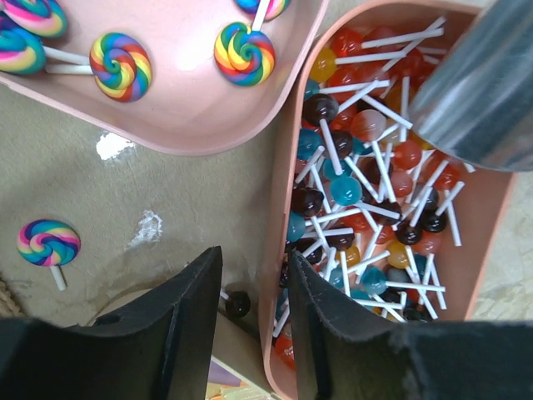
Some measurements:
sideways alignment to the pink tray located at (193, 112):
1.1 in left
end effector tip to the peach tray located at (481, 202) distance:
4.3 in
the pink tray located at (193, 112) offset from the fingertips along pointing direction:
1.9 in
